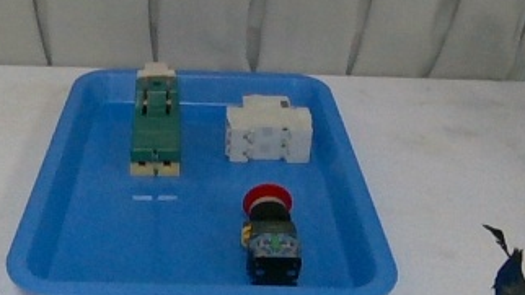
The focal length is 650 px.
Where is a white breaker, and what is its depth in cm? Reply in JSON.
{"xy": [264, 127], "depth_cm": 58.5}
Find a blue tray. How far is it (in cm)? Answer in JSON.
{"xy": [106, 233], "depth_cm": 51.3}
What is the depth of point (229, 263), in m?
0.48
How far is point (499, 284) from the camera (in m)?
0.11
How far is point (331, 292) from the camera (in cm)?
42.8
